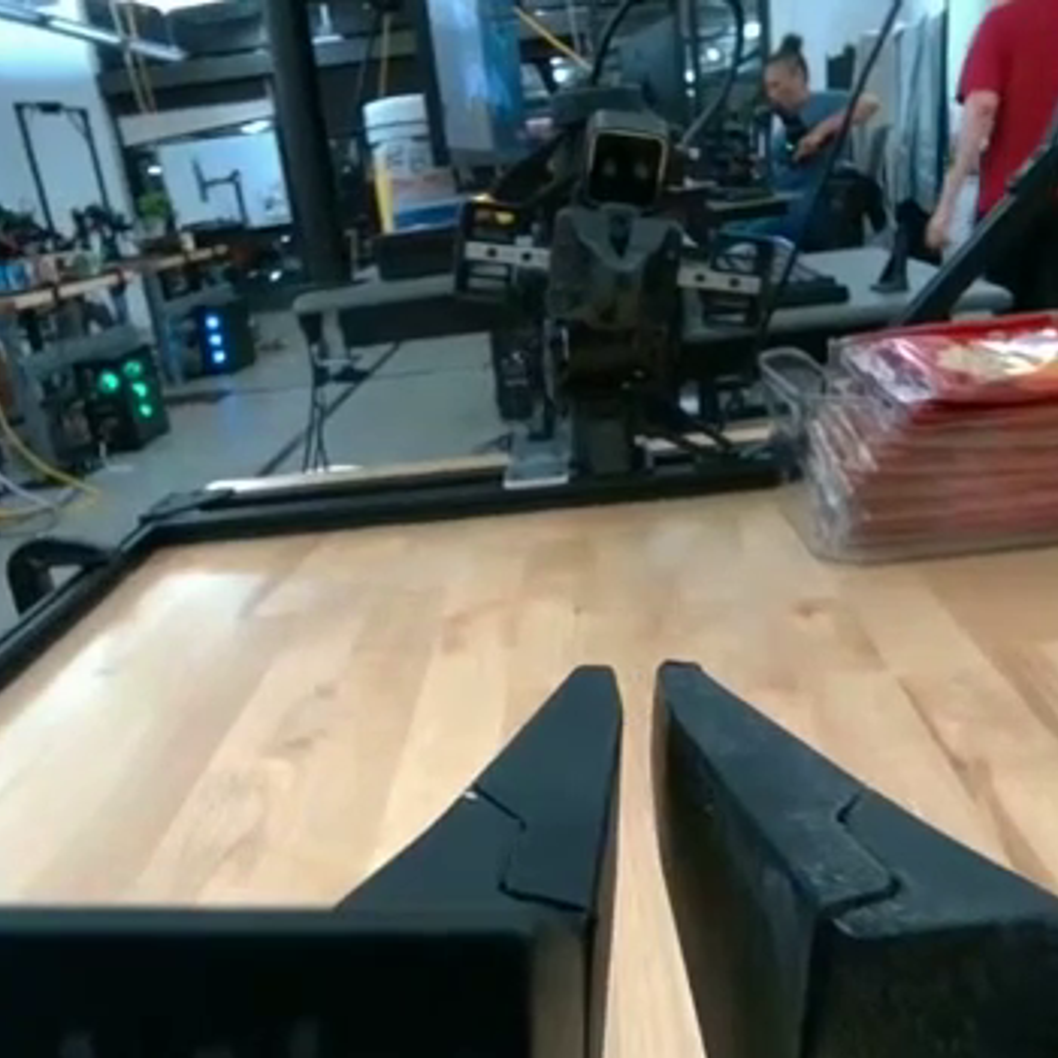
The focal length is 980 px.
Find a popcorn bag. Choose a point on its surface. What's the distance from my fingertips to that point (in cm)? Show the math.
Where the fingertips would meet: pixel (642, 725), depth ≈ 11.0 cm
Popcorn bag: pixel (1005, 433), depth ≈ 55.3 cm
Ahead = object depth - fingertip depth = 55.3 - 11.0 = 44.3 cm
Right of the fingertips ≈ 24.7 cm
Down from the fingertips ≈ -8.7 cm
Total distance = sqrt(ahead^2 + right^2 + down^2) = sqrt(44.3^2 + 24.7^2 + (-8.7)^2) = 51.5 cm
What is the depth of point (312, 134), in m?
1.113
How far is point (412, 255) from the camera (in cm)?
111.0
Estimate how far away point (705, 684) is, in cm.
10.2
